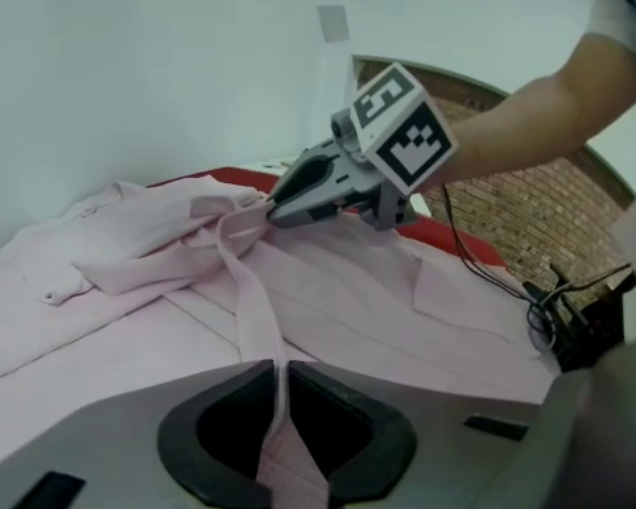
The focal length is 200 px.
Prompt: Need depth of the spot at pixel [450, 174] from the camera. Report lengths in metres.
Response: Estimated at 0.206 metres.

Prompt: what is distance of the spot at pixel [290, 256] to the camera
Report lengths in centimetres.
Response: It's about 19.2 centimetres away.

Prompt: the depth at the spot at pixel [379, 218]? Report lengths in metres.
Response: It's roughly 0.203 metres from the lens.

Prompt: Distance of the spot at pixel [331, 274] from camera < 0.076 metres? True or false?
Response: false

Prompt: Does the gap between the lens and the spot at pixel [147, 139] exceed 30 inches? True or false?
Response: false

